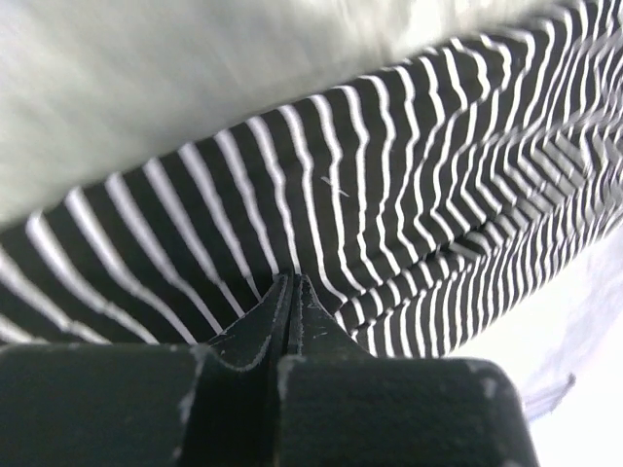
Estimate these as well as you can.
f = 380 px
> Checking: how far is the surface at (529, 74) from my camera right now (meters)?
0.167 meters
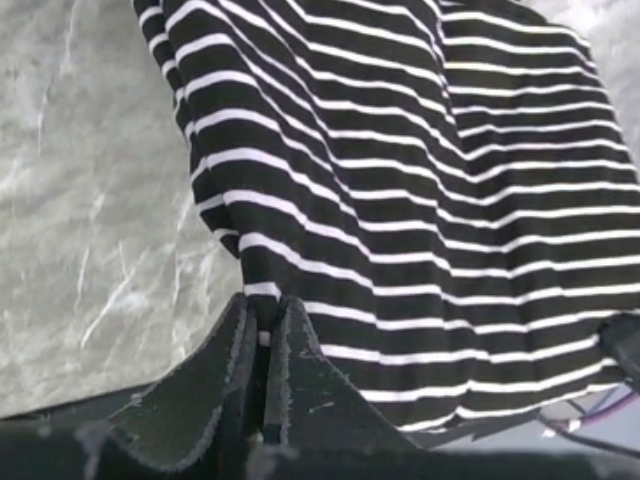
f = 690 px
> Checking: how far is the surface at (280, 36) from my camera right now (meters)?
0.208 meters
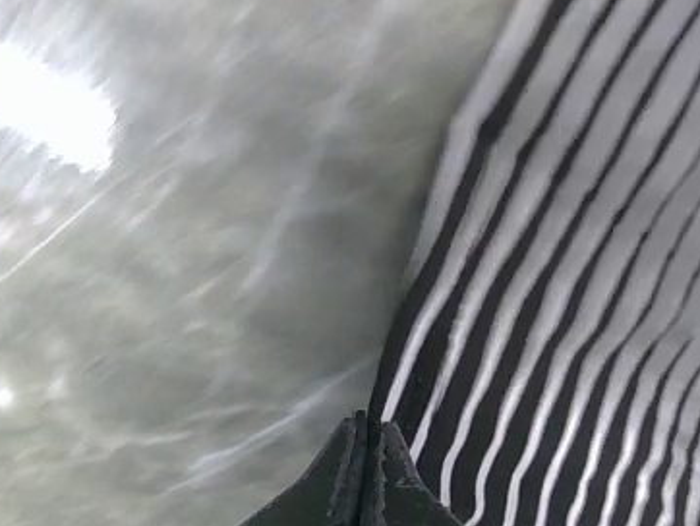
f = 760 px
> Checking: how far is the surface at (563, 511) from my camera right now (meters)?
0.204 meters
